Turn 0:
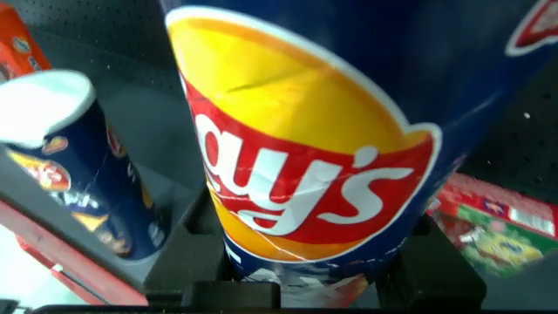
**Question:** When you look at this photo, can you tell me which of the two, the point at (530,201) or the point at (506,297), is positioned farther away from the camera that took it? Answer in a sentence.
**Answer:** I think the point at (506,297).

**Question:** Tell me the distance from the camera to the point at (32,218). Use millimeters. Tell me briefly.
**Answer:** 381 mm, roughly.

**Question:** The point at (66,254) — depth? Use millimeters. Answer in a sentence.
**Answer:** That's 352 mm.

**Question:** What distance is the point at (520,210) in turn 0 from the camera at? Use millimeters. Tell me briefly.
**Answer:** Approximately 265 mm.

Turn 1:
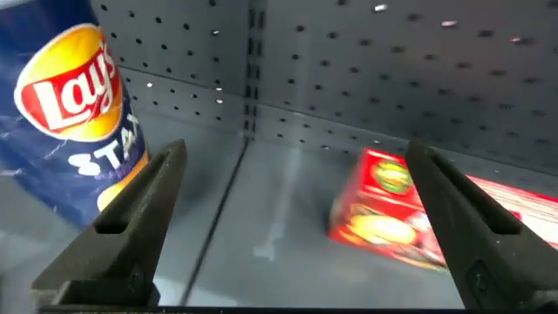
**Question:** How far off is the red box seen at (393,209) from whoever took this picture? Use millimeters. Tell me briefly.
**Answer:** Depth: 192 mm.

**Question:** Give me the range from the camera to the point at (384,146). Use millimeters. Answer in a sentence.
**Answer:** It's 294 mm away.

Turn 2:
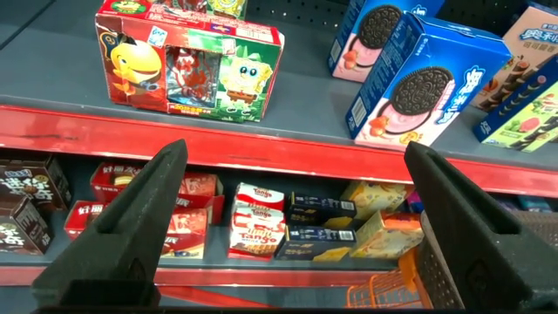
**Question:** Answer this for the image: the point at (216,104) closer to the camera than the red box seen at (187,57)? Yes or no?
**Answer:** No

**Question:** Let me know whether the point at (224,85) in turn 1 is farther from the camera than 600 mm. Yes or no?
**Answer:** No

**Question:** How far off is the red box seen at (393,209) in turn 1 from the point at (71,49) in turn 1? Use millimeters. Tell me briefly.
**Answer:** Roughly 196 mm.

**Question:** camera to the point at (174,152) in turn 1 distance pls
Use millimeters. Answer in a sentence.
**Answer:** The point at (174,152) in turn 1 sits about 108 mm away.

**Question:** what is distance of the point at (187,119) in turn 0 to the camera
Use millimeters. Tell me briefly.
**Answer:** 520 mm or so.

